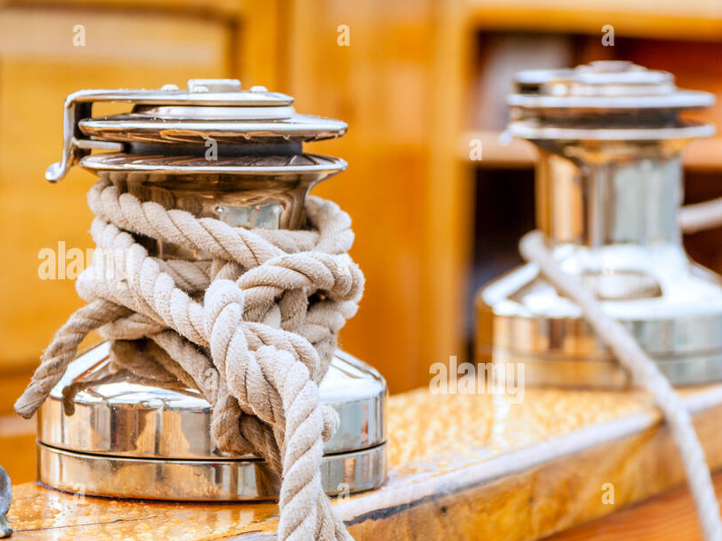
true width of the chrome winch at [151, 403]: 0.127 m
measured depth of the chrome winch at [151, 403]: 0.836 m
